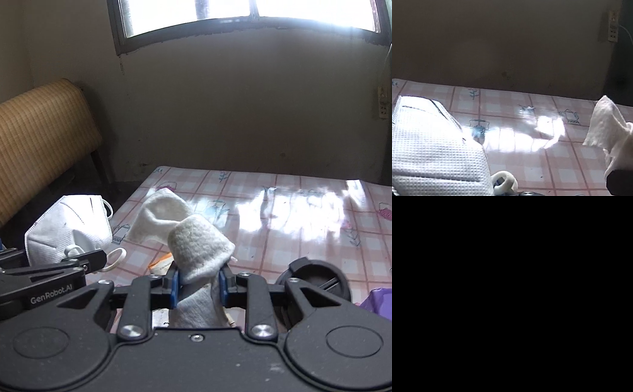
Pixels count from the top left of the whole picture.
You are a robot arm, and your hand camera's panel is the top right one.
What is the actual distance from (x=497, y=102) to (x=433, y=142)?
470 millimetres

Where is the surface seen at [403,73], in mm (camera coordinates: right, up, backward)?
(-502, 123, -1066)

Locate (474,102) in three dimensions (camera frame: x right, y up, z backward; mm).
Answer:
(-85, -10, -557)

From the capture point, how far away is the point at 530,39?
1148mm

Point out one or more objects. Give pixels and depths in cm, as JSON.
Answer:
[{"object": "white folded face mask", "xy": [440, 168], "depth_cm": 9.8}]

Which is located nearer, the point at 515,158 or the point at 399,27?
the point at 515,158

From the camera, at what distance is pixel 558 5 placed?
3.603 feet

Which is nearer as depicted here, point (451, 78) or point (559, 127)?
point (559, 127)

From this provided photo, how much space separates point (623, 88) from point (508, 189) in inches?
49.28

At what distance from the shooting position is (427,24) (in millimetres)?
996

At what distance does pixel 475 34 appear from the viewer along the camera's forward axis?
3.525 ft

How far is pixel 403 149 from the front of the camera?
3.83 inches

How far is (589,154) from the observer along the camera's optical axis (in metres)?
0.47

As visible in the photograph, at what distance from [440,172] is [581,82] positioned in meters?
1.31

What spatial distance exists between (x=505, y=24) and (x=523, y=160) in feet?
2.62

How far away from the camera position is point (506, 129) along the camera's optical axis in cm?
48.9

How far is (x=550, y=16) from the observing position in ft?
3.66

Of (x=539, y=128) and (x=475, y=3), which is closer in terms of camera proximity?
(x=539, y=128)
